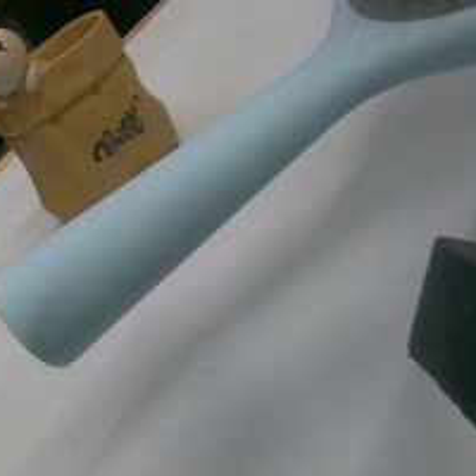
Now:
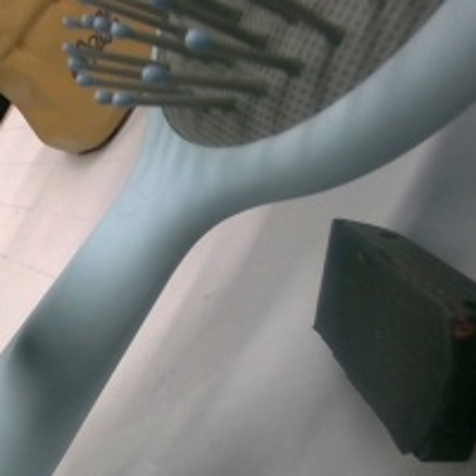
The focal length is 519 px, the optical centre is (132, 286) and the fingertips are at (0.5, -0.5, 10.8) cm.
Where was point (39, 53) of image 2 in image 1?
[69, 131]
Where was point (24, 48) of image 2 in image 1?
[58, 124]
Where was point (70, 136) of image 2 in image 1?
[73, 208]
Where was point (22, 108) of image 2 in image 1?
[35, 173]
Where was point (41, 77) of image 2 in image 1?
[65, 151]
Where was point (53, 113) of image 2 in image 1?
[64, 184]
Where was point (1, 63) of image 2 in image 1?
[33, 130]
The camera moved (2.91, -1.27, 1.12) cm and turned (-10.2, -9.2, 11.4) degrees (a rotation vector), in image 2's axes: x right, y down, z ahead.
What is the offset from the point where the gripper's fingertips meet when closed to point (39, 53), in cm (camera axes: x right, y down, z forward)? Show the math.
In image 1: (69, 131)
Lens distortion: small
Without the rotation = (69, 131) rotated by (10.2, 9.2, -11.4) degrees = (110, 35)
Disparity in x = 110 - 39 = 71 px
Pixels from centre = 110 - 132 = -22 px
Depth = (focal length × move right - pixels from centre × move ahead) / disparity = (519 × 2.91 - (-22) × 1.12) / 71 = (1510.29 - (-24.64)) / 71 = 1534.93 / 71 = 21.6 cm
Right of the camera = (x - centre x) × depth / focal length = (39 - 132) × 21.6 / 519 = -3.9 cm
Down from the camera = (y - centre y) × depth / focal length = (53 - 286) × 21.6 / 519 = -9.7 cm
From the fingertips = (right, down, depth) - fingertips = (-3.9, -9.7, 21.6) - (0.5, -0.5, 10.8) = (-4.4, -9.2, 10.8) cm
Between the fingers? no
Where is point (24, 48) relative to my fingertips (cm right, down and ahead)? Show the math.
In image 1: (58, 124)
Lens distortion: small
Without the rotation = (58, 124) rotated by (10.2, 9.2, -11.4) degrees = (97, 30)
Disparity in x = 97 - 24 = 73 px
Pixels from centre = 97 - 132 = -35 px
Depth = (focal length × move right - pixels from centre × move ahead) / disparity = (519 × 2.91 - (-35) × 1.12) / 73 = (1510.29 - (-39.2)) / 73 = 1549.49 / 73 = 21.2 cm
Right of the camera = (x - centre x) × depth / focal length = (24 - 132) × 21.2 / 519 = -4.4 cm
Down from the camera = (y - centre y) × depth / focal length = (48 - 286) × 21.2 / 519 = -9.7 cm
From the fingertips = (right, down, depth) - fingertips = (-4.4, -9.7, 21.2) - (0.5, -0.5, 10.8) = (-4.9, -9.2, 10.4) cm
Between the fingers? no
